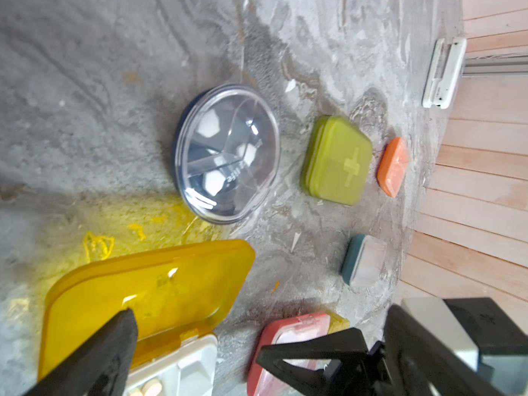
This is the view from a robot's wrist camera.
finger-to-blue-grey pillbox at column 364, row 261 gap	28 cm
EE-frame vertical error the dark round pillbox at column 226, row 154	up by 3 cm
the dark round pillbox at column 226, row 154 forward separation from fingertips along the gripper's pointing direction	8 cm
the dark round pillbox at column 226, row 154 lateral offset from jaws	left by 2 cm
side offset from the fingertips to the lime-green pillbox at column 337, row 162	right by 7 cm
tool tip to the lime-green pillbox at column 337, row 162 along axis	14 cm
